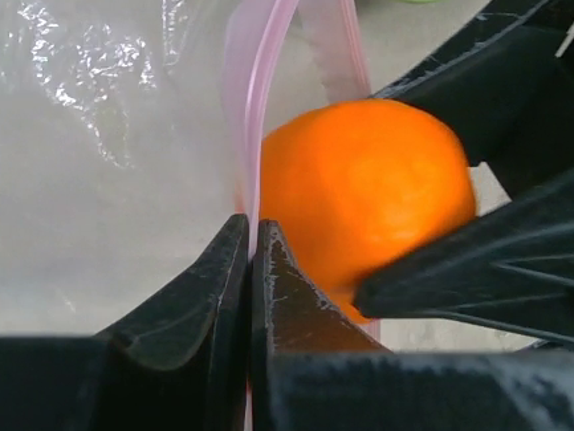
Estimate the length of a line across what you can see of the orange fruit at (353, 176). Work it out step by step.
Actual span ~ 5.3 cm
Endpoints: (295, 118), (420, 244)
Span in the image = sqrt((420 - 295)**2 + (244 - 118)**2) = 177 px
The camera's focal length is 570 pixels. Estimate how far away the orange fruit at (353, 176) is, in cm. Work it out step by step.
Distance from the camera = focal length * actual span / span in the image = 570 * 5.3 / 177 = 17.1 cm
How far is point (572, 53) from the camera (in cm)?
19.0
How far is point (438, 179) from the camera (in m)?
0.157
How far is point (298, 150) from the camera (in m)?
0.168
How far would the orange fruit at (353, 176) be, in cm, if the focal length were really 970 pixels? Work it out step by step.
Distance from the camera = focal length * actual span / span in the image = 970 * 5.3 / 177 = 29.0 cm
